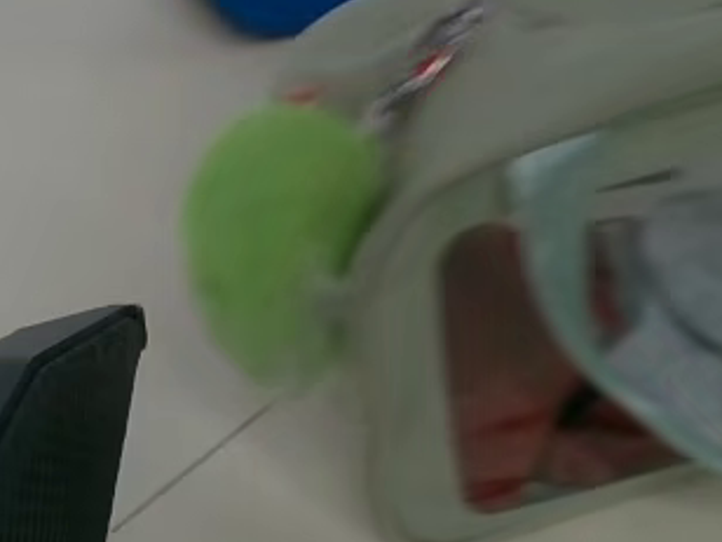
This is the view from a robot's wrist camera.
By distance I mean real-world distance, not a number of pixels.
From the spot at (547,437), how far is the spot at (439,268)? The spot at (439,268) lies at a distance from the spot at (547,437) of about 8.4 cm.
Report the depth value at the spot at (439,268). From where the picture was taken, the spot at (439,268) is about 21.6 cm away.
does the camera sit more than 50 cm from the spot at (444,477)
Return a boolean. False
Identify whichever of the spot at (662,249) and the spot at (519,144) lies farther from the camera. Of the two, the spot at (662,249) and the spot at (519,144), the farther is the spot at (662,249).
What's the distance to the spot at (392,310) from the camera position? In this image, the depth of the spot at (392,310) is roughly 21.6 cm.
